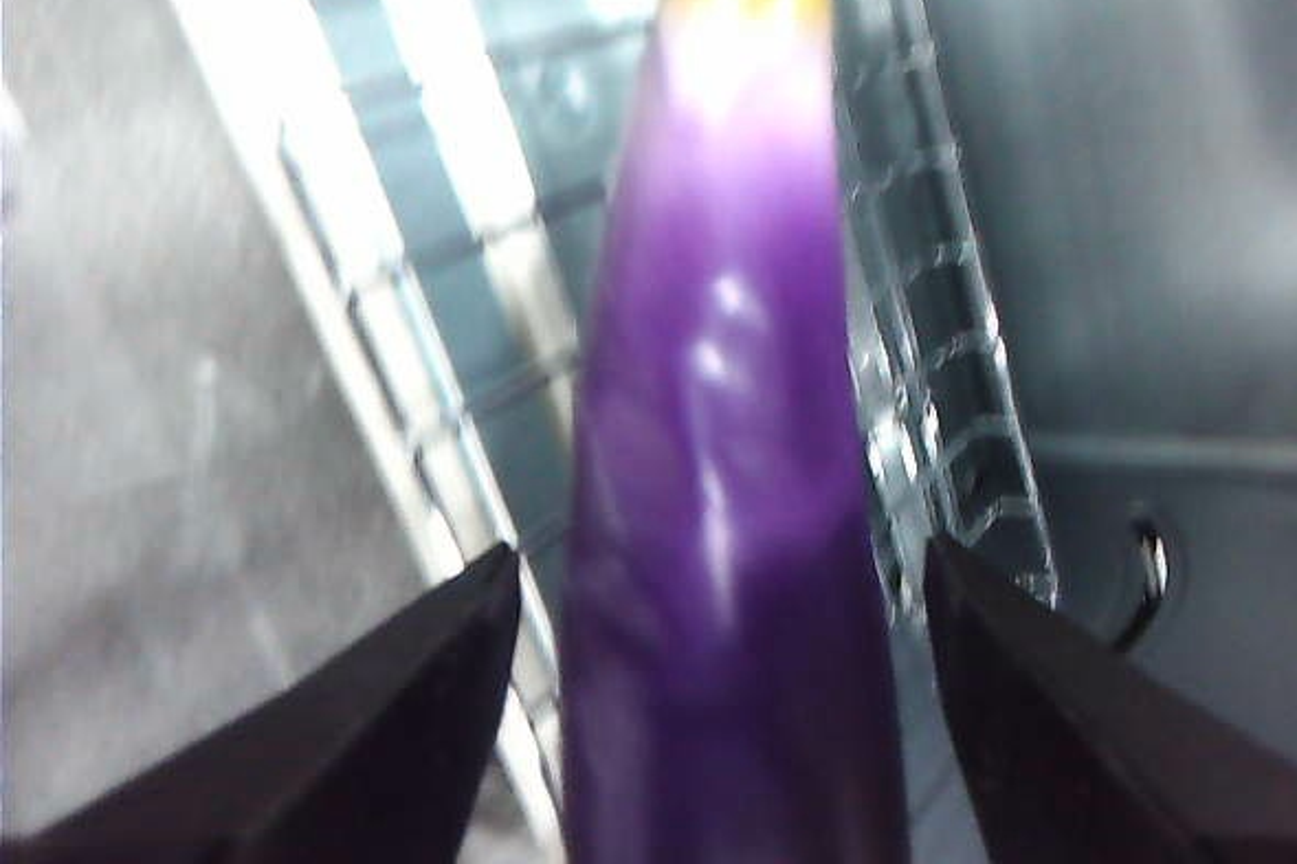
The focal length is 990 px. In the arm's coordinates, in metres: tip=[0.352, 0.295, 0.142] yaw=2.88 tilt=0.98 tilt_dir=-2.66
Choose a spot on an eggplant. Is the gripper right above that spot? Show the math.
Eggplant: pixel (726, 467)
Where the gripper would land: (287, 561)
Gap right in the picture ~ -0.022 m (as if seen from straight overhead; perspective puts the point's pixel right of the landing spot)
Gap up in the picture ~ 0.011 m
Picture right, in the arm's axes = (cos(yaw), sin(yaw)) = (cos(2.88), sin(2.88)) = (-0.966, 0.259)
Picture up, in the arm's axes = (-sin(yaw), cos(yaw)) = (-0.259, -0.966)
Move = gap right * picture right + gap up * picture up = -0.022 * (-0.966, 0.259) + 0.011 * (-0.259, -0.966) = (0.018, -0.016) m
Goal = tip + move = (0.352, 0.295) + (0.018, -0.016) = (0.370, 0.279) m
Distance to move = sqrt(0.018**2 + (-0.016)**2) = 0.024 m
Lined up (within 0.02 m)? 0.024 >= 0.02, so no
